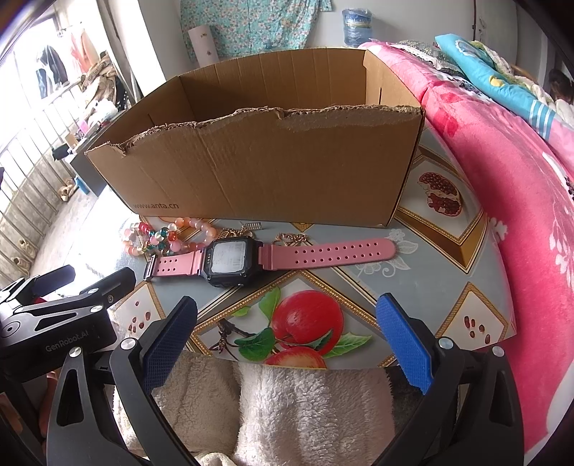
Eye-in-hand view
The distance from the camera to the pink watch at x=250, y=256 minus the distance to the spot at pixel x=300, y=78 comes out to -10.5 centimetres.
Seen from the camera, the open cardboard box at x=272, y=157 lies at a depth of 13.6 centimetres.
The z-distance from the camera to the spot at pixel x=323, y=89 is 28.1 centimetres.
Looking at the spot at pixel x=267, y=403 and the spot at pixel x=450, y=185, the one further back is the spot at pixel x=450, y=185.
